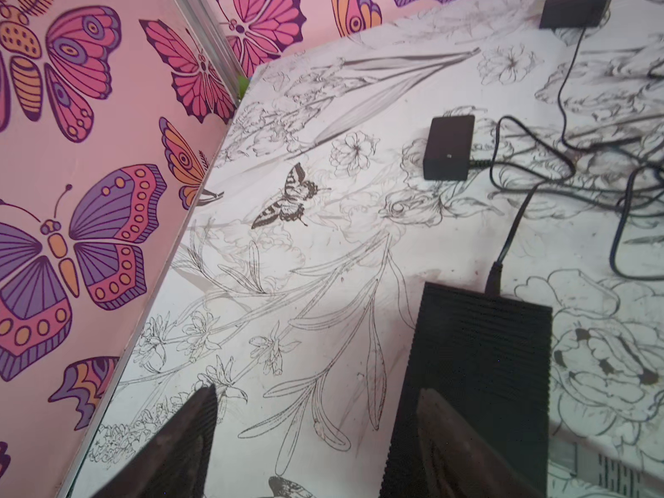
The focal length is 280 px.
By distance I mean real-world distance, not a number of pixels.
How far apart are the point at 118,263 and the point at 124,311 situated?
5.7 centimetres

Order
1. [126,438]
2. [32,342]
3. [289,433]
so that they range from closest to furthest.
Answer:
1. [289,433]
2. [126,438]
3. [32,342]

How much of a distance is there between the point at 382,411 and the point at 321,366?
0.049 metres

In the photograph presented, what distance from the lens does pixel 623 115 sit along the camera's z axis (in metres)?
0.231

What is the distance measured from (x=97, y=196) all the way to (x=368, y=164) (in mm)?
310

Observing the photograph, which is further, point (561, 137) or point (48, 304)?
point (48, 304)

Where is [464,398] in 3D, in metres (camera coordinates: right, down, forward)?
(0.067, 0.071, 0.150)

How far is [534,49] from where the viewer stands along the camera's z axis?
29.9cm

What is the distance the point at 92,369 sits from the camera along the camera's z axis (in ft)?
0.999

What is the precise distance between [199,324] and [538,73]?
0.390 metres

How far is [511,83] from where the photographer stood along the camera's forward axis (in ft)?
0.934

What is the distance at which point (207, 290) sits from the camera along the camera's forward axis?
27.6 centimetres

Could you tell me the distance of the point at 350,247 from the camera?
249mm

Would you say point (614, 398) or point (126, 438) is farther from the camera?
point (126, 438)

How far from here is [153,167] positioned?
1.256 feet

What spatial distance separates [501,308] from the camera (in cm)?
16.5

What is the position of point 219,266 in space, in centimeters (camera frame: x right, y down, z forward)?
(-11.8, 1.6, 28.8)

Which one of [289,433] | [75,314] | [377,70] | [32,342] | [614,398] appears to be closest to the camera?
[614,398]

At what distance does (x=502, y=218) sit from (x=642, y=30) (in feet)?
0.728

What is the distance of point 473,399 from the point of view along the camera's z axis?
0.149 metres

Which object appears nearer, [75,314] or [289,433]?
[289,433]

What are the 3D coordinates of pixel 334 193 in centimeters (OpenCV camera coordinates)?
(0.1, -5.3, 28.8)

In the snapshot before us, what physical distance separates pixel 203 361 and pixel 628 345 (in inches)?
11.12
